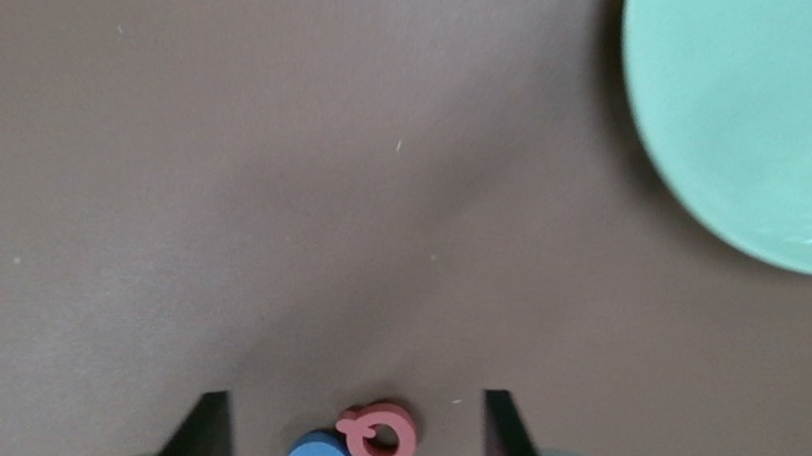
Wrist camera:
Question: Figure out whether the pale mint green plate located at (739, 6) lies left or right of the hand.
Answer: Right.

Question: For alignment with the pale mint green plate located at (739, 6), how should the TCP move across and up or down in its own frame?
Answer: Right 15.0 centimetres and up 13.3 centimetres.

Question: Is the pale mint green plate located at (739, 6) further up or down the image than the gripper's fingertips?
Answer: Up.

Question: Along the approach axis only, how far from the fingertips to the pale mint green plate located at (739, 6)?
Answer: Approx. 7.3 centimetres.

